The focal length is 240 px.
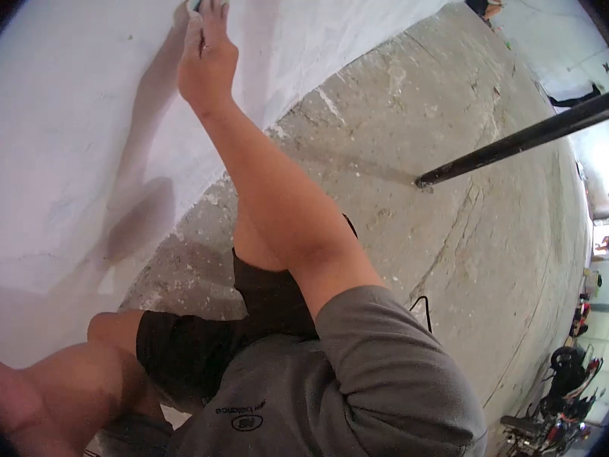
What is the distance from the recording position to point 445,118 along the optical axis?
0.986 meters

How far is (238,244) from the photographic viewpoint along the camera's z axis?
35.6cm

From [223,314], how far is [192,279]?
0.499 ft

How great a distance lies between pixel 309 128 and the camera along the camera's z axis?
2.699 feet

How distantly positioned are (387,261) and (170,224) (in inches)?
29.82

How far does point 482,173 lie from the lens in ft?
3.319

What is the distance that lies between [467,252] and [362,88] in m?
0.898

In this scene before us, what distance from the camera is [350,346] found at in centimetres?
18.0

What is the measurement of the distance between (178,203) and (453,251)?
43.16 inches

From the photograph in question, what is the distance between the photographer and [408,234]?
33.54 inches

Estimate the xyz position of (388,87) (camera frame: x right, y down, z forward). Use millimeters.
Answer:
(401, -675, 927)

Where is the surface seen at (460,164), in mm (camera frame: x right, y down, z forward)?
(512, -213, 629)

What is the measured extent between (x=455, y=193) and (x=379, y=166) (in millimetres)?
438

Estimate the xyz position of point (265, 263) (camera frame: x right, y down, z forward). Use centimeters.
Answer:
(-5.3, 4.7, 31.6)

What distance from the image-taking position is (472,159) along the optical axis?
563mm

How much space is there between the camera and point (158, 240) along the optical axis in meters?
0.627

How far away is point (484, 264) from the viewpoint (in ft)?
3.056

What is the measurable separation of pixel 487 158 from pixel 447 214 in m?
0.438
